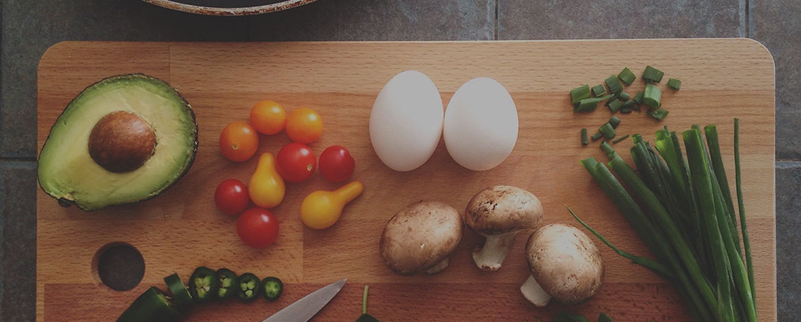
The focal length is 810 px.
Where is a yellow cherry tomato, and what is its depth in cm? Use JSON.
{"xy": [328, 205], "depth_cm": 47.0}
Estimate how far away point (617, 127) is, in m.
0.490
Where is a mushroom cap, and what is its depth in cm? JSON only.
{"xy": [420, 236], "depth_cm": 45.1}
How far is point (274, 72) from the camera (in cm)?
48.6
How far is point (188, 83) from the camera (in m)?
0.486
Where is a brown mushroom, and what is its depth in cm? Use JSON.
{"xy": [500, 221], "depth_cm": 44.6}
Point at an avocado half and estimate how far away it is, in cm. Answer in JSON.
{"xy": [118, 143], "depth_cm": 43.1}
